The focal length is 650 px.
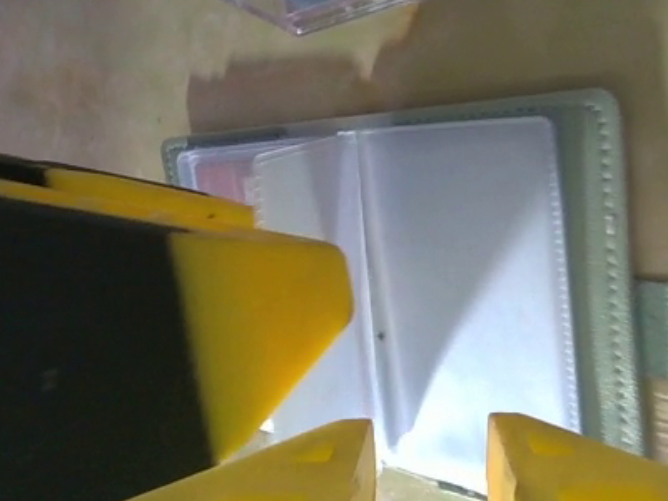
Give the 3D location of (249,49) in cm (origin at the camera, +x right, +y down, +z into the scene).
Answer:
(-2.6, -6.2, 20.0)

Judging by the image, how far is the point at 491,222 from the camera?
0.147m

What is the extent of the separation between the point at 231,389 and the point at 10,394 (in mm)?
28

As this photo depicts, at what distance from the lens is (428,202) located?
0.159 m

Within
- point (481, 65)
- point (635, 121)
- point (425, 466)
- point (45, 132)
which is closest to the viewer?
point (635, 121)

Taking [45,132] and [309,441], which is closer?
[309,441]

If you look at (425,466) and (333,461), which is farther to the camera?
(425,466)

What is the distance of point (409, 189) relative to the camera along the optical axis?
0.161 metres

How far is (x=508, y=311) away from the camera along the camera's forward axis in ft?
0.491

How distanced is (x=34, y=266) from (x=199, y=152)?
0.464ft

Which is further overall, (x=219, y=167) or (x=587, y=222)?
(x=219, y=167)

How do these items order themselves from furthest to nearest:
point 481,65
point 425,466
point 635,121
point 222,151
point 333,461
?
point 222,151 > point 425,466 > point 481,65 > point 635,121 > point 333,461

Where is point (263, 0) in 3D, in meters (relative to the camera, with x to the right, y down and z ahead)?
(-0.020, -0.070, 0.181)

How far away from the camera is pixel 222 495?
0.246 ft

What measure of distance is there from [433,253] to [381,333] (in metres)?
0.031

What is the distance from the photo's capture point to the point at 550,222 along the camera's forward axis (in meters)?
0.136

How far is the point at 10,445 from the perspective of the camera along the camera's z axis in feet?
0.308

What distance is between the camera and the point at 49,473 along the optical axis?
0.096 m

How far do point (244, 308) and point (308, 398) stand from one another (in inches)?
4.13

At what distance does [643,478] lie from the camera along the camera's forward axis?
69mm

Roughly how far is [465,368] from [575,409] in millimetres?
30

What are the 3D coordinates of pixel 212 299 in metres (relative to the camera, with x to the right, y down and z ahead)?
(-0.017, 0.007, 0.098)

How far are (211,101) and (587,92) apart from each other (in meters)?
0.131
